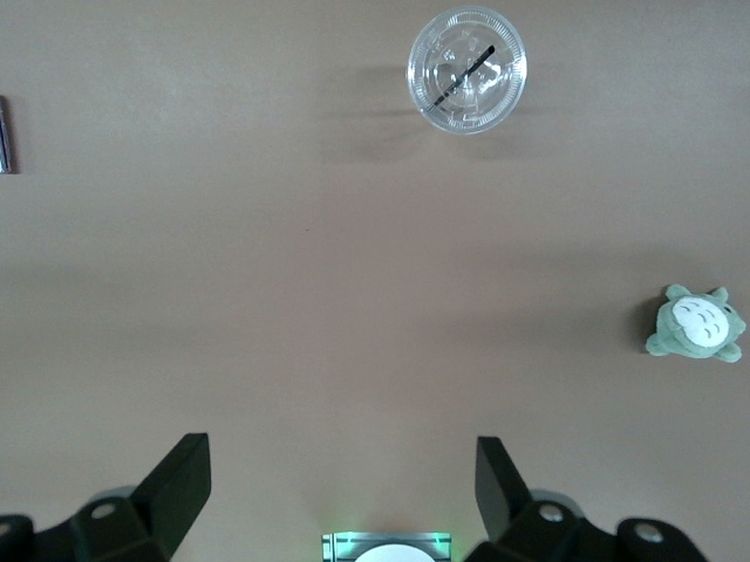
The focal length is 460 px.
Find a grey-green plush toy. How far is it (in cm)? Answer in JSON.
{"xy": [699, 327], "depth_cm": 52.1}
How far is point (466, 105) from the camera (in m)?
0.45
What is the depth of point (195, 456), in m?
0.14
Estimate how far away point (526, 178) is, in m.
0.53
